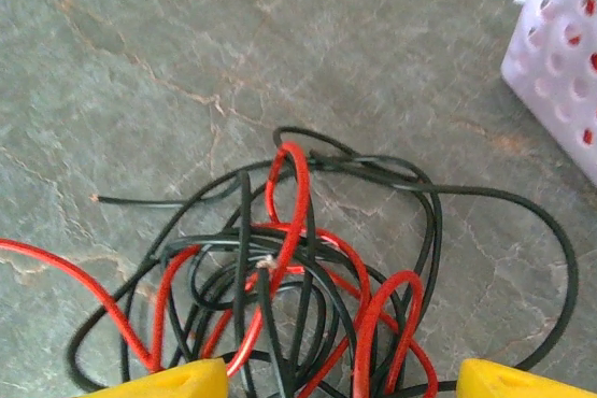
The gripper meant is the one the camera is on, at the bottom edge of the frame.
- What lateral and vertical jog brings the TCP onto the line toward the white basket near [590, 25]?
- 85 millimeters right, then 70 millimeters up
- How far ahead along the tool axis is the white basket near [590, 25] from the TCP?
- 91 millimeters
